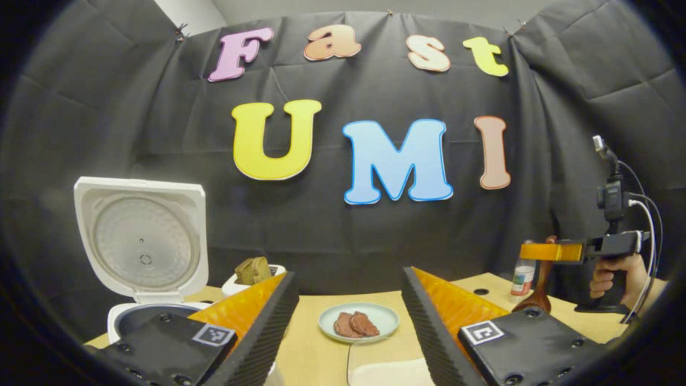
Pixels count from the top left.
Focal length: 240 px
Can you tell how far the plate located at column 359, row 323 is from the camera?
The camera is 56.5 centimeters from the plate located at column 359, row 323.
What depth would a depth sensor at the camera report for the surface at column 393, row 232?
Around 80.6 centimeters.
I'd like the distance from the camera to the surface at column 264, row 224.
80.8 centimeters.
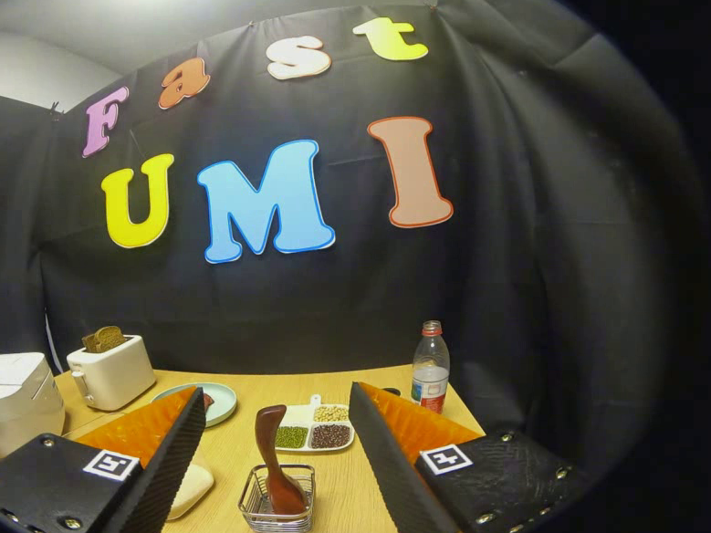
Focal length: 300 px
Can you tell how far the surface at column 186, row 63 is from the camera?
The camera is 65.3 centimeters from the surface at column 186, row 63.
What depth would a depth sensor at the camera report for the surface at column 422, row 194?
Around 64.7 centimeters.
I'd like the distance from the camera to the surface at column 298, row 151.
65.3 centimeters.
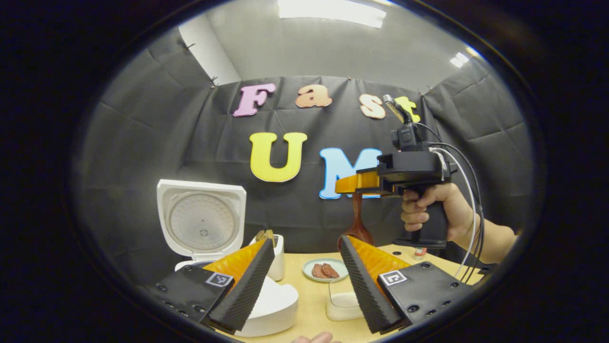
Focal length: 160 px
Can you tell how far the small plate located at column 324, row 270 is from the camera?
The camera is 56.0 centimeters from the small plate located at column 324, row 270.
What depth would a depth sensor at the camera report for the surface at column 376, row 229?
Around 79.8 centimeters.
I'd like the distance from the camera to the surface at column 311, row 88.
96.7 centimeters.
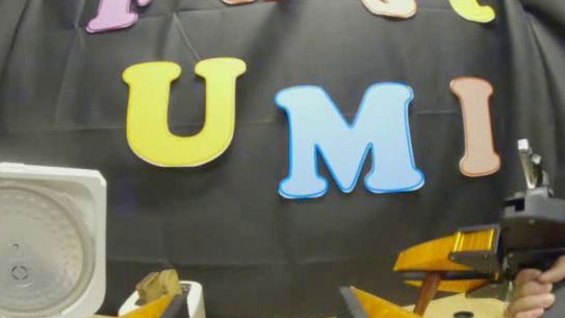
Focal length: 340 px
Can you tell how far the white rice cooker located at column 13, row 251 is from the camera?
The camera is 29.8 centimeters from the white rice cooker located at column 13, row 251.
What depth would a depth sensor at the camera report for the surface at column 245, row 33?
Around 91.0 centimeters.
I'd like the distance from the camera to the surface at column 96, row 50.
87.4 centimeters.
